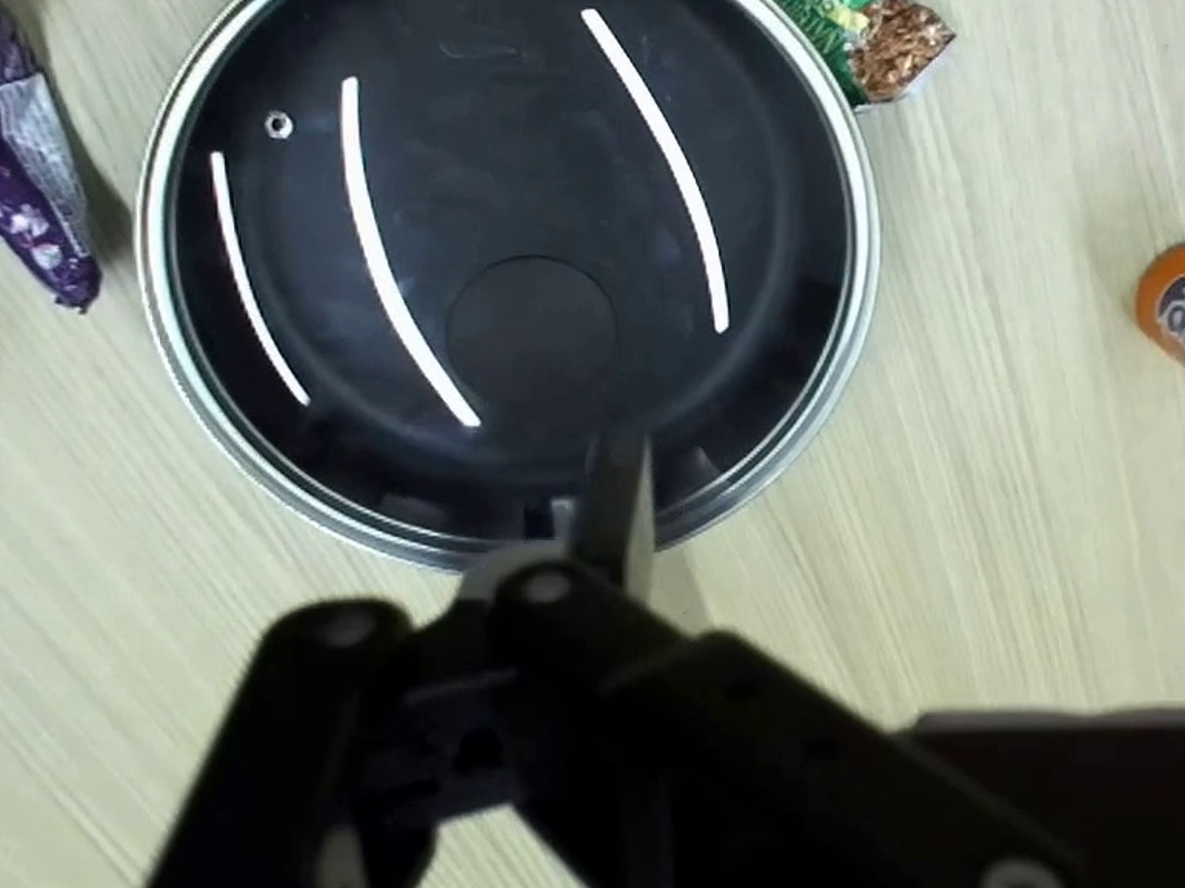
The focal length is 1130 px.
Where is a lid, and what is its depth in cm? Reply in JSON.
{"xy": [510, 234], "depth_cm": 49.0}
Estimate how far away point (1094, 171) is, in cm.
52.7
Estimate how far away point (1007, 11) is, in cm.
48.8
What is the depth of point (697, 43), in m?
0.467
